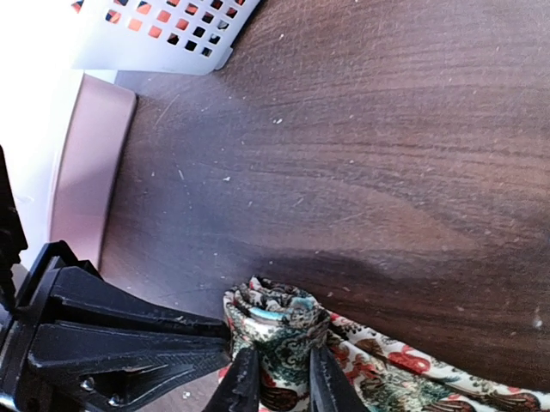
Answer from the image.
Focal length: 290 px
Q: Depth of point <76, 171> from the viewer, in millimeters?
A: 303
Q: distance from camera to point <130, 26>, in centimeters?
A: 12.2
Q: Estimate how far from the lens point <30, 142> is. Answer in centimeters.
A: 43.7
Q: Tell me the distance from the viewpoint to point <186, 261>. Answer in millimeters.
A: 193
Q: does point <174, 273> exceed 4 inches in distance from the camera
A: Yes
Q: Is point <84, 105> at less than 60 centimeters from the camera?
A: Yes
